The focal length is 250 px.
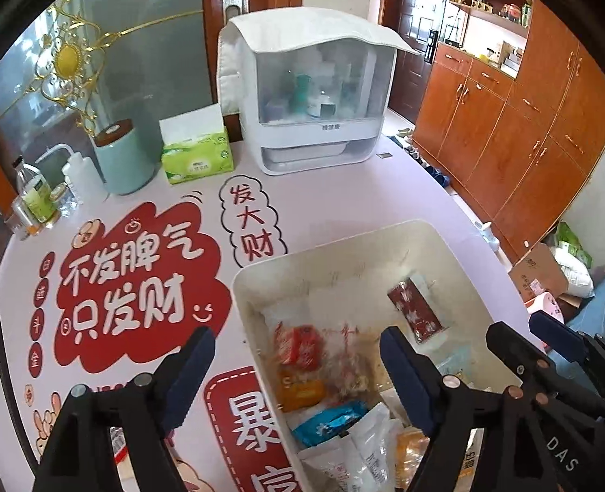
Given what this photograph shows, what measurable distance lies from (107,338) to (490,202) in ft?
6.54

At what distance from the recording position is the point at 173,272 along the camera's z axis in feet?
1.03

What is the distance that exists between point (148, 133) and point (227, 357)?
1.642ft

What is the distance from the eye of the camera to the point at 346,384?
8.15 inches

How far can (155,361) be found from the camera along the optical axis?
9.37 inches

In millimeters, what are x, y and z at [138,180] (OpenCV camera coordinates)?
(-323, -136, 407)

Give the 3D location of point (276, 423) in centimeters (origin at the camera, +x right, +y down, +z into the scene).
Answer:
(-1.8, 12.8, 14.8)

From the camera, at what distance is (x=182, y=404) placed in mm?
69

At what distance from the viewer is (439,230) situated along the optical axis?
0.39 metres

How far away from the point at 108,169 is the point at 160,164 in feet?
0.43

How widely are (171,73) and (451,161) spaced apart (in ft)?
6.23

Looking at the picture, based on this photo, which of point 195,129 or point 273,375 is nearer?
point 273,375

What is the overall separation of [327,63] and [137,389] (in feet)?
1.40

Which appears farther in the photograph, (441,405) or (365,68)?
(365,68)

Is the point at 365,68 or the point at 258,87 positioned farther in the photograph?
the point at 365,68

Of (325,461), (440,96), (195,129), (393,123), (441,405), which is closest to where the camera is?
(441,405)

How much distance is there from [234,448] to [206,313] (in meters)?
0.17

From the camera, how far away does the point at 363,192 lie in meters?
0.43

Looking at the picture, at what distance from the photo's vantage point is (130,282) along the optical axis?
0.30 metres

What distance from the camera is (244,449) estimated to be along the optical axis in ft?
0.62

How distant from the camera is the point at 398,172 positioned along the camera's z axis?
0.48m

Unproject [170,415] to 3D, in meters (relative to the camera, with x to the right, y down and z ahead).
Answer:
(-0.043, 0.055, 0.059)

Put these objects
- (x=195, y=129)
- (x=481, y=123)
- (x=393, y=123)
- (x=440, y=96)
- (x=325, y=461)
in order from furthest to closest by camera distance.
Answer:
(x=393, y=123), (x=440, y=96), (x=481, y=123), (x=195, y=129), (x=325, y=461)
